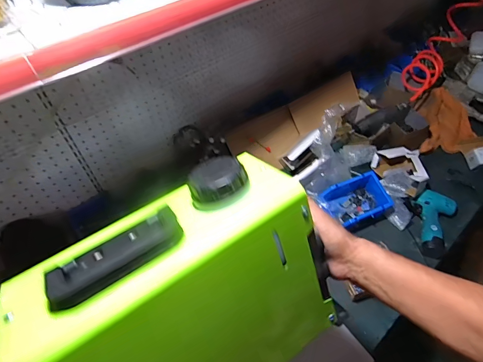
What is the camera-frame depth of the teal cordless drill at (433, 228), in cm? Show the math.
Edges: (435, 191), (435, 259)
Physical span across the view: about 18.8 cm
Apparent span = 259 - 191 = 68 px
Focal length: about 340 px
Distance from the camera = focal length * physical span / apparent span = 340 * 18.8 / 68 = 94.0 cm
